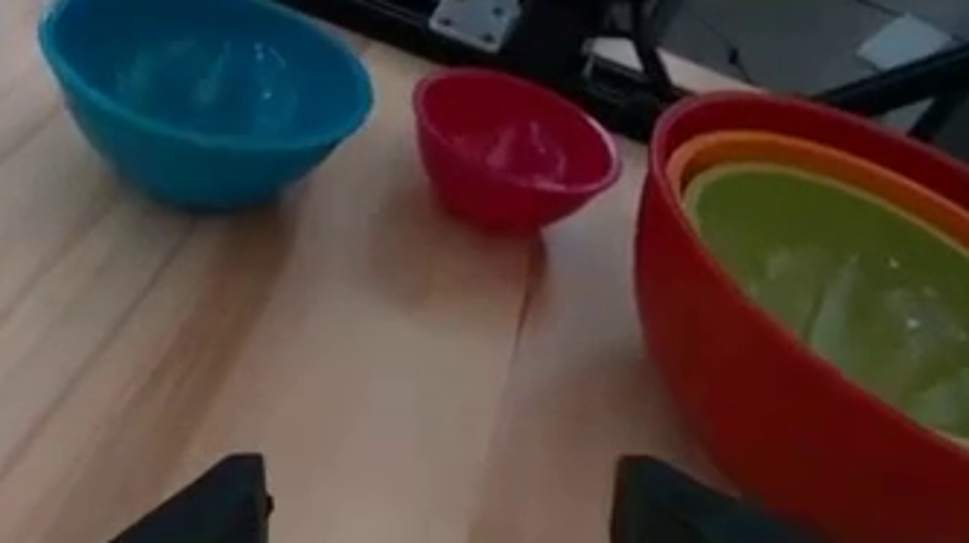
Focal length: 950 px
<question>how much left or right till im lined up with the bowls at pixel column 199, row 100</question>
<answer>4.0 in to the left.</answer>
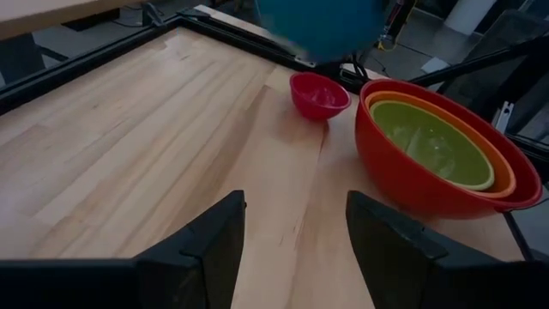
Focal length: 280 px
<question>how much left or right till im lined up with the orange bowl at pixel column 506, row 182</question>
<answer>11.4 in to the right.</answer>
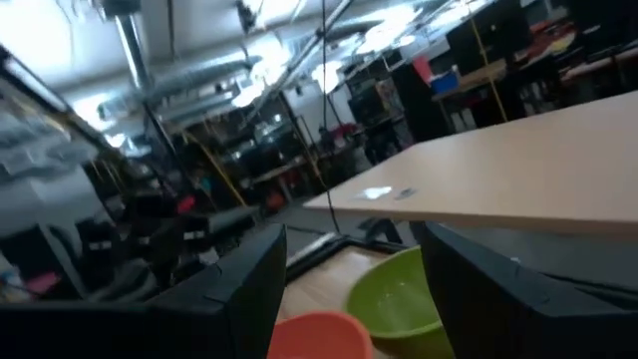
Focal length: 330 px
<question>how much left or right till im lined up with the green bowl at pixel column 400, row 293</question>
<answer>4.0 in to the right.</answer>
